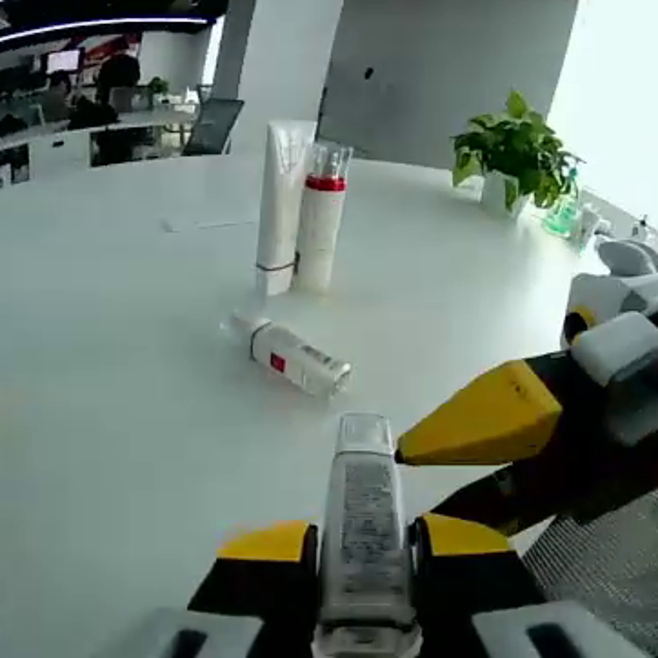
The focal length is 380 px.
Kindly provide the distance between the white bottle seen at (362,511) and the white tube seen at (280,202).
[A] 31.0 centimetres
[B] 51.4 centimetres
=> A
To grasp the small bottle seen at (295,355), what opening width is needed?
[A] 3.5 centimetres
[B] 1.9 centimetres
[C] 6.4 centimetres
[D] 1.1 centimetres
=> A
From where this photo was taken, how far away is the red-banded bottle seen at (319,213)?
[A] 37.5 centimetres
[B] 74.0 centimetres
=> A
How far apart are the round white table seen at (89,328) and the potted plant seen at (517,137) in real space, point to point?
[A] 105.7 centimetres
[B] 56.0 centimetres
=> A
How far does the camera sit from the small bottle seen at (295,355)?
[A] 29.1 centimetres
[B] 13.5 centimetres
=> A
